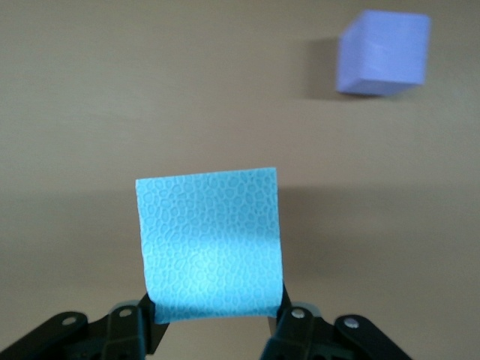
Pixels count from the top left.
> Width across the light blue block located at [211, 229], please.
2.2 inches
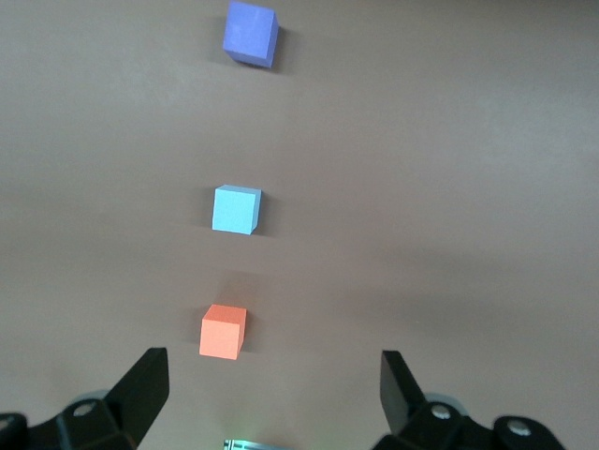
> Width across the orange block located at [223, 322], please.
2.7 inches
